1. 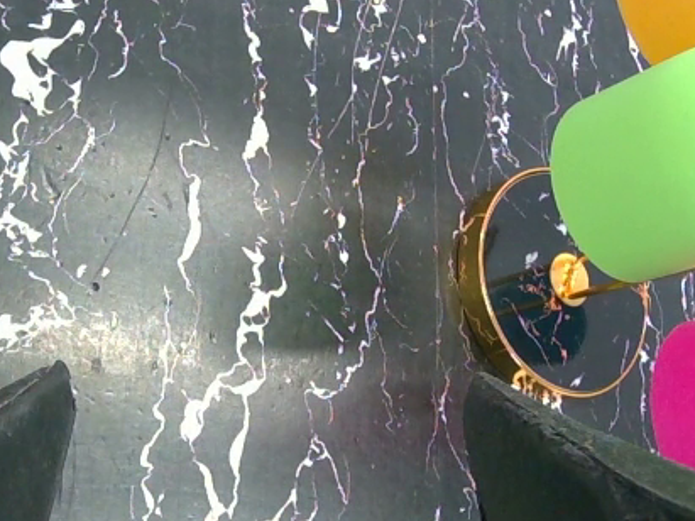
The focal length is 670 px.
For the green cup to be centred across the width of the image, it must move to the left.
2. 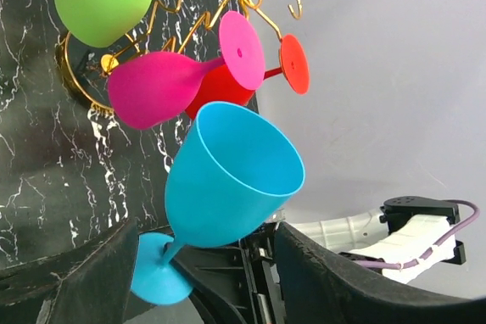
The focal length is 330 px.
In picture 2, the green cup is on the left.
